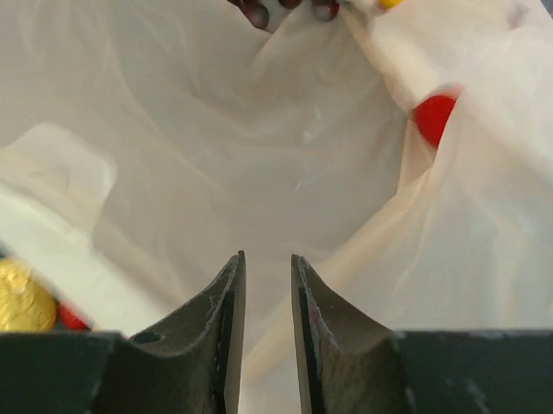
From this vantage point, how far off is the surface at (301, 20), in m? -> about 0.31 meters
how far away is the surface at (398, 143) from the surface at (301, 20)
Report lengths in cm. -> about 13 centimeters
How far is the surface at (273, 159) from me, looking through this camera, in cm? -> about 32 centimeters
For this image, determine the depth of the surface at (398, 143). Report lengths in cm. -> about 34 centimeters
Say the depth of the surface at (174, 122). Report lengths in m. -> about 0.31 meters
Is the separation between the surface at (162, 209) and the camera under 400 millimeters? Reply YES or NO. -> YES
